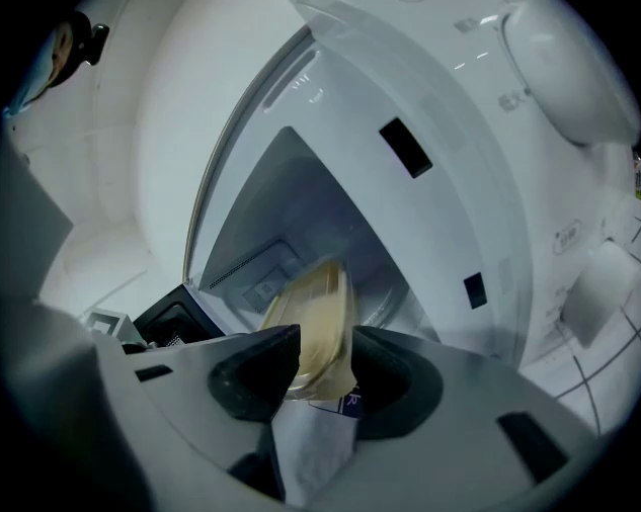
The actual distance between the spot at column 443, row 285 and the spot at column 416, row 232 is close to 33 millimeters.
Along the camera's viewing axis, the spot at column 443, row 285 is 66 millimeters out.
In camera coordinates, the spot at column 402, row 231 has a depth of 63 millimeters.
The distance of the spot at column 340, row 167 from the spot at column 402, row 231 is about 39 millimeters.
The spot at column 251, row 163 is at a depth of 75 millimeters.
